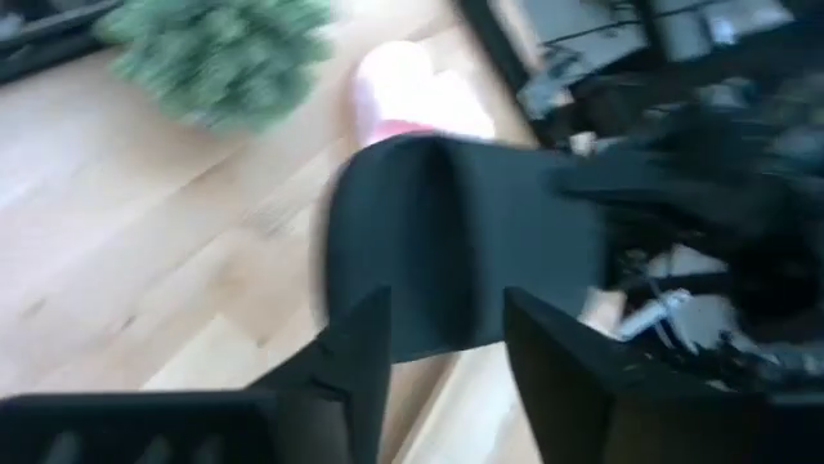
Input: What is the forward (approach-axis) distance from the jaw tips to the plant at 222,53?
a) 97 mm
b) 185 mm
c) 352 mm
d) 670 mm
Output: b)
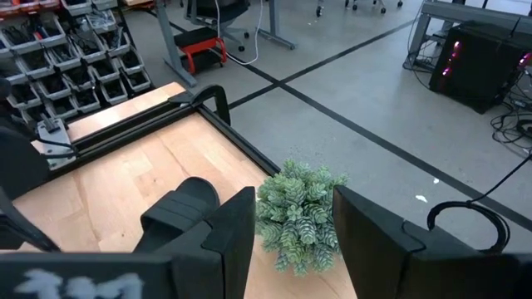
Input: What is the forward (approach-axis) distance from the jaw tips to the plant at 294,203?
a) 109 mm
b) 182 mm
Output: b)
